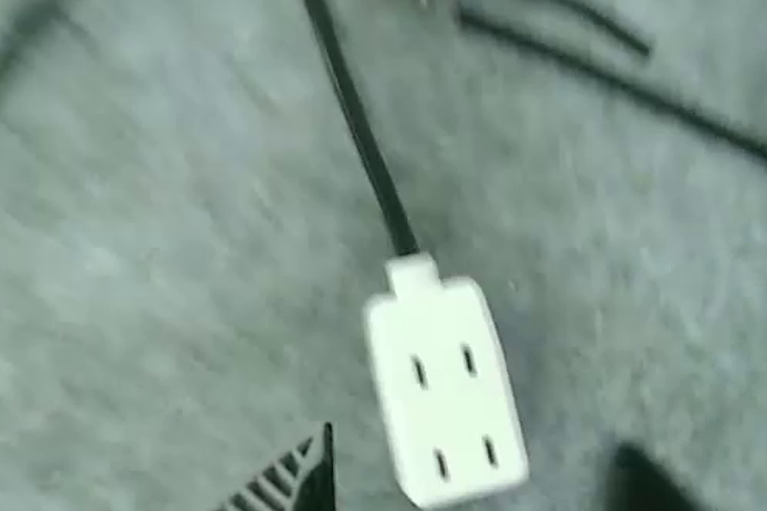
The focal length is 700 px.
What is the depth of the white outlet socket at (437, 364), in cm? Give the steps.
True span ≈ 5.4 cm
Edges: (412, 256), (469, 499)
Span in pixels = √((469 - 412)² + (499 - 256)²) = 250 px
Depth = focal length × true span / span in pixels = 700 × 5.4 / 250 = 15.1 cm
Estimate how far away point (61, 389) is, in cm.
16.0
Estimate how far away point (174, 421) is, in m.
0.162
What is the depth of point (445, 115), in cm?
17.1
